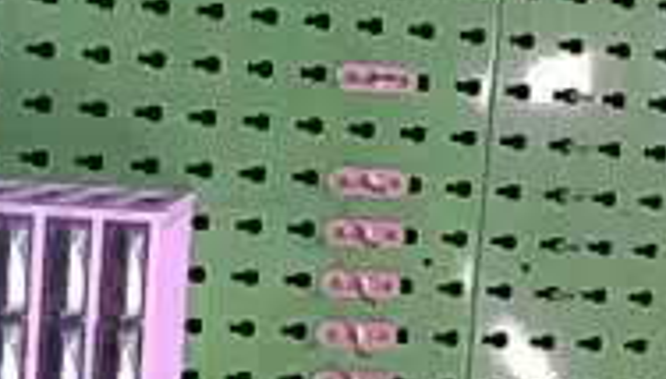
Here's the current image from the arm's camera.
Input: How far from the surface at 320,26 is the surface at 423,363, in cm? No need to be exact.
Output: 35 cm
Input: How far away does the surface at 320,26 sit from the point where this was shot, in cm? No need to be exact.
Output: 74 cm
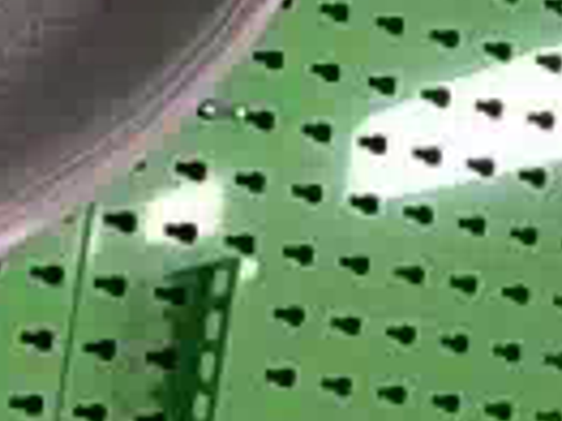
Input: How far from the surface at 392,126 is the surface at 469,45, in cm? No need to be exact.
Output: 10 cm
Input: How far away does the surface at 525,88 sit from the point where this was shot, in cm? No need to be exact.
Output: 87 cm
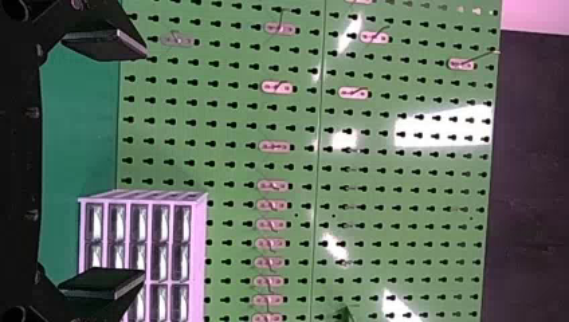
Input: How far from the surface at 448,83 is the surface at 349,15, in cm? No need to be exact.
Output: 33 cm
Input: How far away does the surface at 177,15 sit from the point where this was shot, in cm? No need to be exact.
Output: 70 cm
